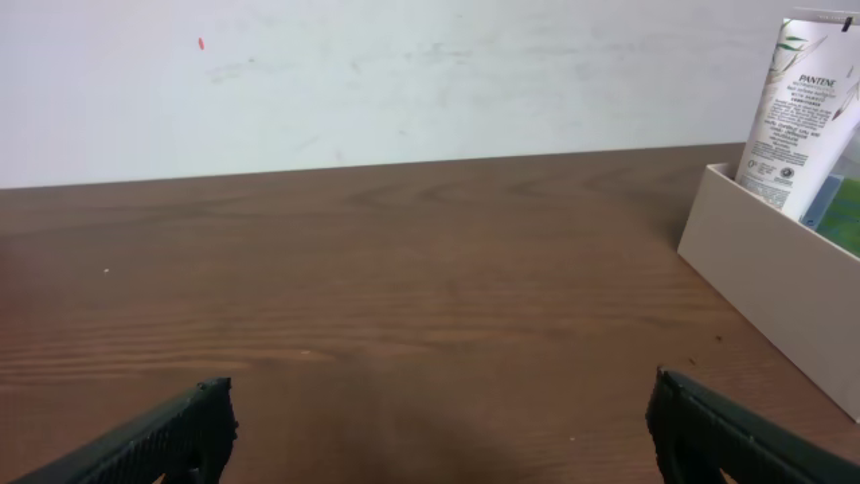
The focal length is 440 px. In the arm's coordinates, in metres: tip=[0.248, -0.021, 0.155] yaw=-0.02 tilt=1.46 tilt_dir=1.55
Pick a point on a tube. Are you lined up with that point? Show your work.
Tube: pixel (800, 109)
Where the gripper would land if it went straight down: below the picture
Gap right in the picture ≈ 0.252 m
Gap up in the picture ≈ 0.238 m
Picture right, in the arm's axes = (cos(yaw), sin(yaw)) = (cos(-0.02), sin(-0.02)) = (1.000, -0.020)
Picture up, in the arm's axes = (-sin(yaw), cos(yaw)) = (0.020, 1.000)
Move = gap right × picture right + gap up × picture up = 0.252 × (1.000, -0.020) + 0.238 × (0.020, 1.000) = (0.257, 0.233) m
Target = tip + move = (0.248, -0.021) + (0.257, 0.233) = (0.505, 0.212) m
Distance to move = √(0.257² + 0.233²) = 0.347 m
Lined up (within 0.02 m)? 0.347 ≥ 0.02, so no
